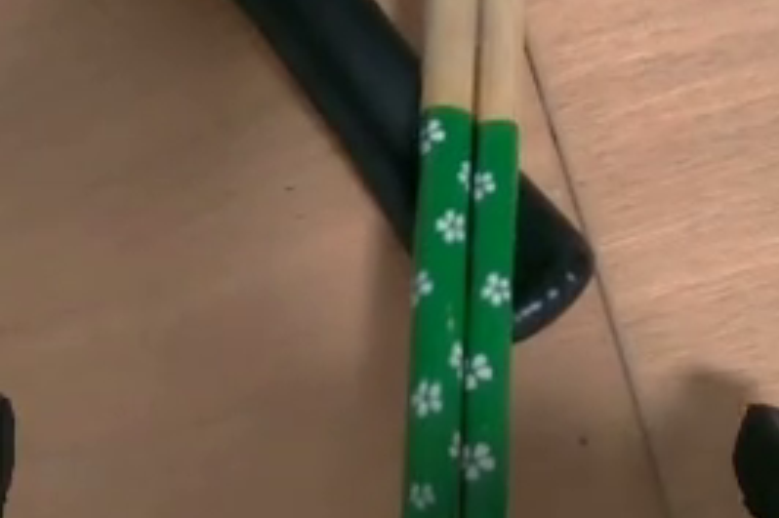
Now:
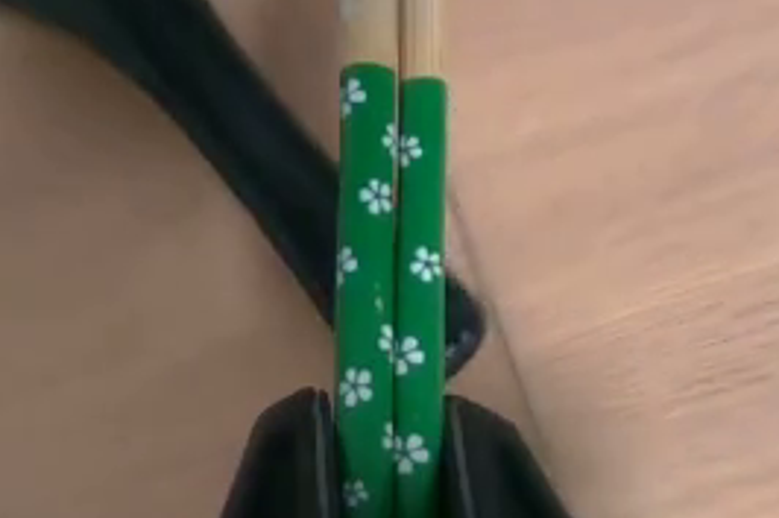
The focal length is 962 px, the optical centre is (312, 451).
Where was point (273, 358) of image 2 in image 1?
[339, 294]
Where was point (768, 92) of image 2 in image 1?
out of view
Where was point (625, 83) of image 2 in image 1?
[754, 5]
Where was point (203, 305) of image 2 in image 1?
[262, 231]
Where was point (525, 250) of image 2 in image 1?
[631, 188]
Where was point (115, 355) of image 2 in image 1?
[160, 281]
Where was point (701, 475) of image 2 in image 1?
out of view
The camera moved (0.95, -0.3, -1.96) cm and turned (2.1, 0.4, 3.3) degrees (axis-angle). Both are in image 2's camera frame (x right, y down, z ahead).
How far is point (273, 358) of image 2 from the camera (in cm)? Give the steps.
Match in image 1: (339, 294)
Lens distortion: small
Corrected for the turn = (339, 294) rotated by (-2.1, -0.4, -3.3) degrees = (324, 329)
Shift in x = 324 - 273 = 51 px
Pixels from centre = 324 - 312 = 12 px
Depth = (focal length * move right - pixels from centre * move ahead) / shift = (962 * 0.95 - 12 * (-1.96)) / 51 = (913.9 - (-23.52)) / 51 = 937.42 / 51 = 18.4 cm
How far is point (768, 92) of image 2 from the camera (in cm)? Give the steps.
Match in image 1: out of view, so can't triangulate
Estimated depth ≈ 18.4 cm
